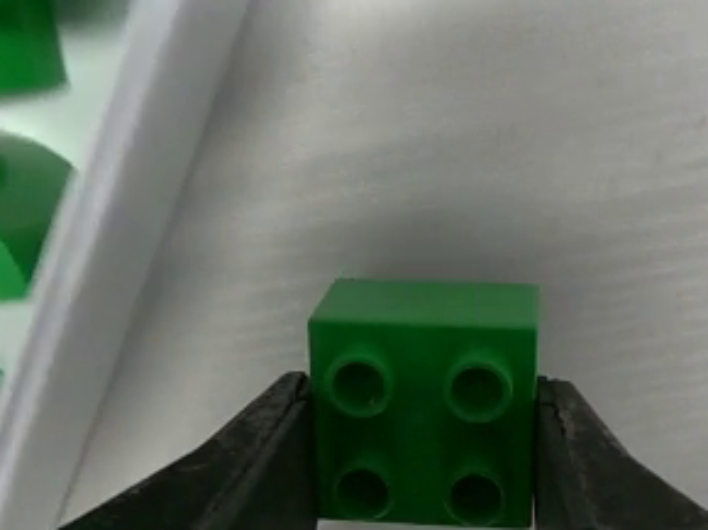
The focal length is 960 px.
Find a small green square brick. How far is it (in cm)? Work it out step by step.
Location: (423, 367)
Opposite edges: (316, 399), (533, 406)
Size in pixels = √((533 - 316)² + (406 - 399)²) = 217 px
Physical size ≈ 3.0 cm
Distance from the camera = focal length · physical size / size in pixels = 960 · 3.0 / 217 = 13.3 cm
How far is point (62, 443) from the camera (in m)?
0.15
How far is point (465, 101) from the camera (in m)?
0.15
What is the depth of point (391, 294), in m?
0.14
